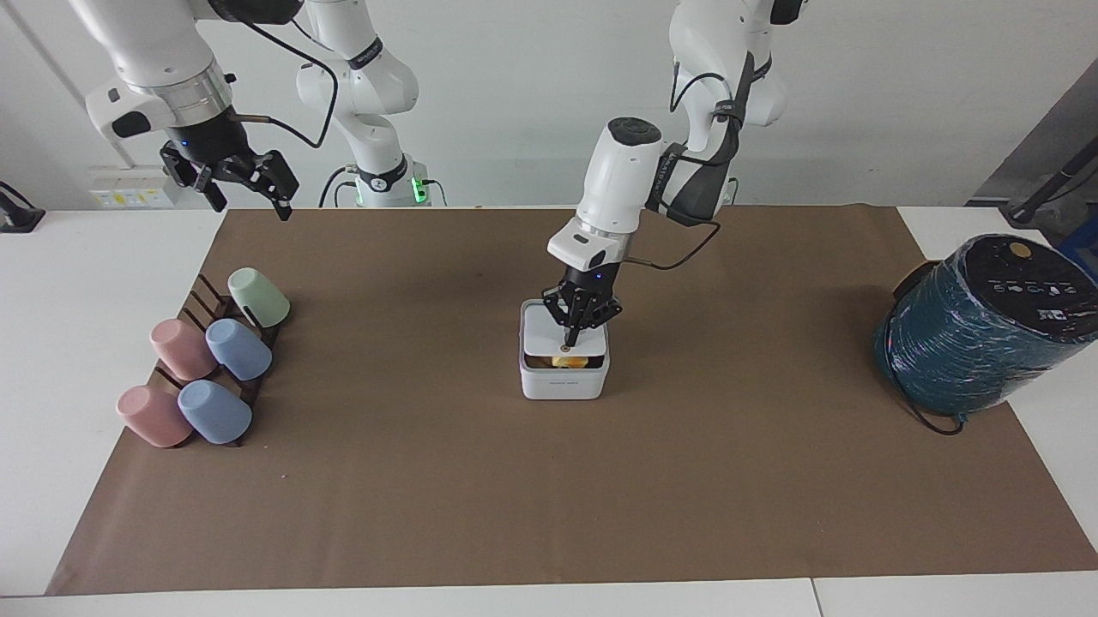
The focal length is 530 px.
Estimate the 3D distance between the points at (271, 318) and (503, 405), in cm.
47.5
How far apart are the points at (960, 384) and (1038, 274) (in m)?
0.202
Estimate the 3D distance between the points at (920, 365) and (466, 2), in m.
1.399
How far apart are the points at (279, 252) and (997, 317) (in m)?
1.315
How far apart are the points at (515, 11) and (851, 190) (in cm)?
149.0
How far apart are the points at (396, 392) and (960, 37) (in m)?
1.926
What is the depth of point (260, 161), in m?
0.626
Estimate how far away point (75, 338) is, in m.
1.011
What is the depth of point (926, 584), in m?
0.795
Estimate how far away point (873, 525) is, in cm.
84.1
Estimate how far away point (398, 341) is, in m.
1.023
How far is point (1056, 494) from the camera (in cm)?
88.1
